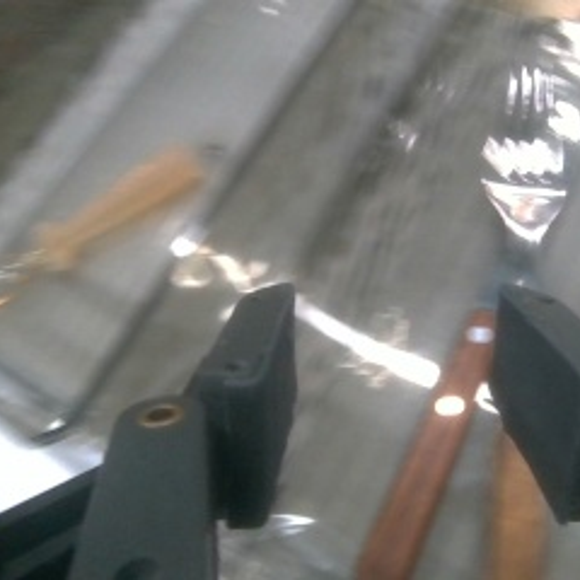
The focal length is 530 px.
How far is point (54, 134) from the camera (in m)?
0.282
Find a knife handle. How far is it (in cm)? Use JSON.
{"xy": [392, 549], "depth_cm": 16.8}
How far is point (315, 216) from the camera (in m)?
0.231
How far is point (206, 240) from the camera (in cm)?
23.5
